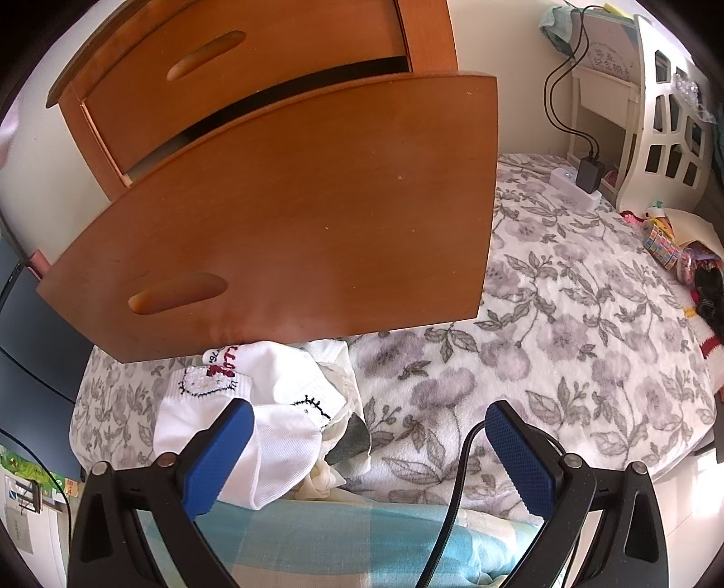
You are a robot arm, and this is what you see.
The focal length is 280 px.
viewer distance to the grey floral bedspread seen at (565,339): 269 mm
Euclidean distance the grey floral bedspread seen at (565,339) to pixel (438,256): 249 mm
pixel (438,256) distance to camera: 133 mm
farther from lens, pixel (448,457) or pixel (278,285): pixel (448,457)
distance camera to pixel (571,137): 473 mm
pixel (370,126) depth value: 81 mm
